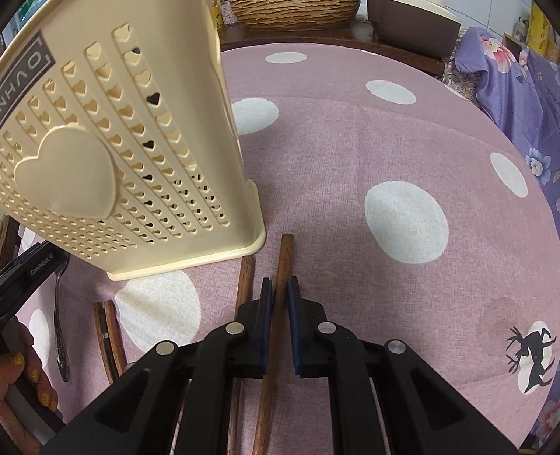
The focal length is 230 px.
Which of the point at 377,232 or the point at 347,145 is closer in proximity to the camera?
the point at 377,232

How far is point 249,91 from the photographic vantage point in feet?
0.806

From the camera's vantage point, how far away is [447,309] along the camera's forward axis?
10.8cm

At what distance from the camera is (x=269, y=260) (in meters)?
0.138

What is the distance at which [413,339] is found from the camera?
104 millimetres

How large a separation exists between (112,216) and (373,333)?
0.480 ft

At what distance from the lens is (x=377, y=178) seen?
161mm

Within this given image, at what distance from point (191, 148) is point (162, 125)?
0.52 inches

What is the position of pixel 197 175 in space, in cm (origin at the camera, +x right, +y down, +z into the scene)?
(-3.0, -1.9, 7.7)

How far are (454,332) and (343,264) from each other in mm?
91

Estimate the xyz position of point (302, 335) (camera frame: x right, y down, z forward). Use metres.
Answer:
(0.008, 0.040, 0.078)

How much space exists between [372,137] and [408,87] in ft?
0.522

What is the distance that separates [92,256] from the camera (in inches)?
4.25

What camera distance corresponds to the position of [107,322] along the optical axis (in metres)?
0.118

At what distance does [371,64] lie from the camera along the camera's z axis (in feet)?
0.913

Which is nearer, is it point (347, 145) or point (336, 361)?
point (336, 361)

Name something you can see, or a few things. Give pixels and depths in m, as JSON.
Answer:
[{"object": "cream utensil holder", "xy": [105, 144], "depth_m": 0.051}]

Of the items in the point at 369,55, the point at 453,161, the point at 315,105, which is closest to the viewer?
the point at 453,161
